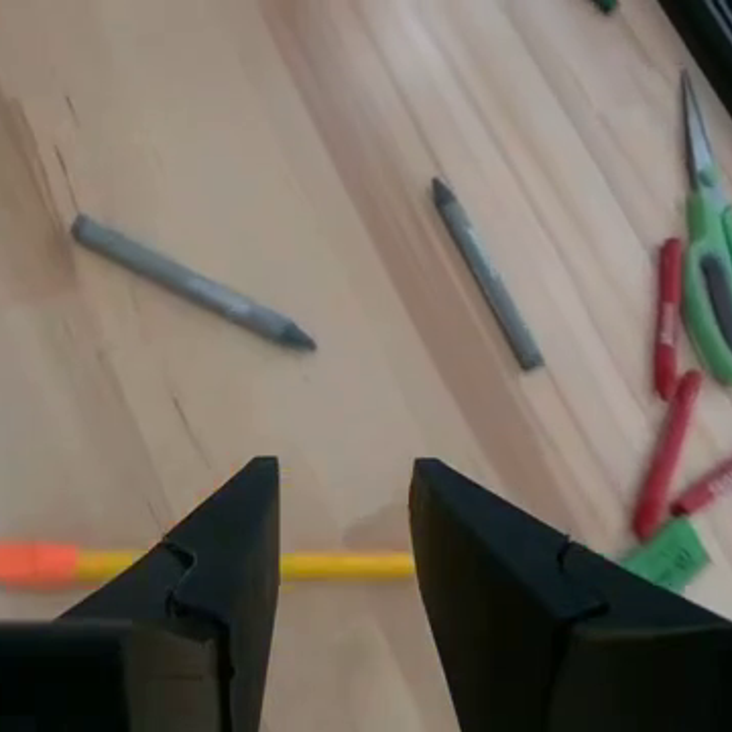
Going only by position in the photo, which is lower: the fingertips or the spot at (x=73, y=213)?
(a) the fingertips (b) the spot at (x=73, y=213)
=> a
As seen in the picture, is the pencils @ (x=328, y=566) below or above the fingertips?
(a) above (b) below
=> b
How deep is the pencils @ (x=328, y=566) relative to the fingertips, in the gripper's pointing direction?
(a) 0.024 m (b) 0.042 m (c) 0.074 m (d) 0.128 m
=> c
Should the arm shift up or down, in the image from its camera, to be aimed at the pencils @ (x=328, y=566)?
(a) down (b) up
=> a
